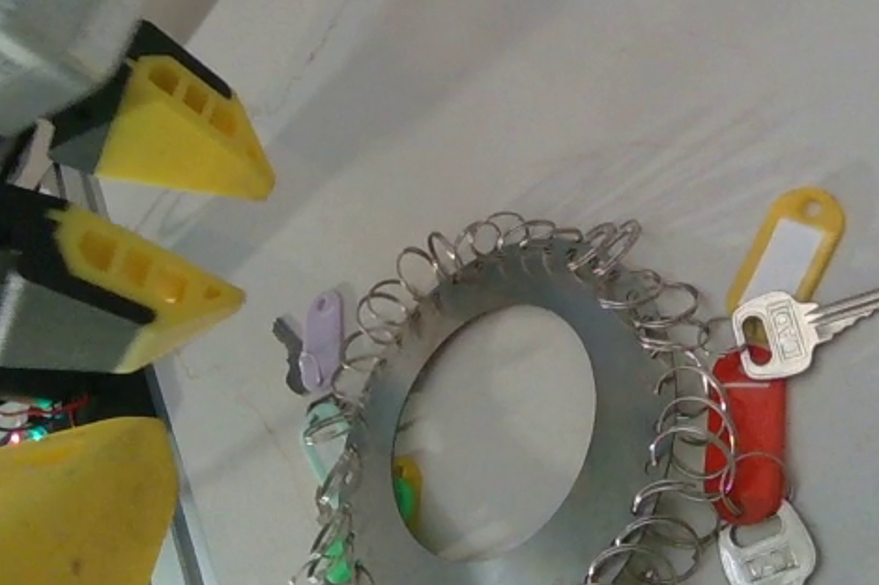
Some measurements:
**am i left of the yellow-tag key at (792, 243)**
yes

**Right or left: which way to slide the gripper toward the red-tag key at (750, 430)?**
right

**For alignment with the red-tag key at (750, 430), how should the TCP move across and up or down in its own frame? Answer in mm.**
right: 59 / down: 75

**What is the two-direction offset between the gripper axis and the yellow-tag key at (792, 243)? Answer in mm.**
right: 76 / down: 39

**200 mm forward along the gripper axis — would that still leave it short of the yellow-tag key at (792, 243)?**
no

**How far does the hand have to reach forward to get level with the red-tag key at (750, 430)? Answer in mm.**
81

